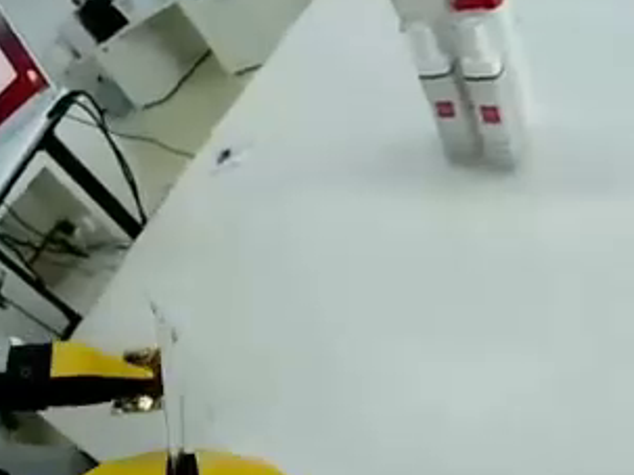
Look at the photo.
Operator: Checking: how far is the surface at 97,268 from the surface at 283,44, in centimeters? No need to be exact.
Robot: 166
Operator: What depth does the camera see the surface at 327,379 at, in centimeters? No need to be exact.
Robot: 27
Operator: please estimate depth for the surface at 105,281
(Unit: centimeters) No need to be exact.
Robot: 186
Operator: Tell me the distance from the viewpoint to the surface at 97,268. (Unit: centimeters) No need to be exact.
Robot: 197
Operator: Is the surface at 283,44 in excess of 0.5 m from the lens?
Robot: Yes.
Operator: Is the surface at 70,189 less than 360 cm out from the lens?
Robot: Yes.
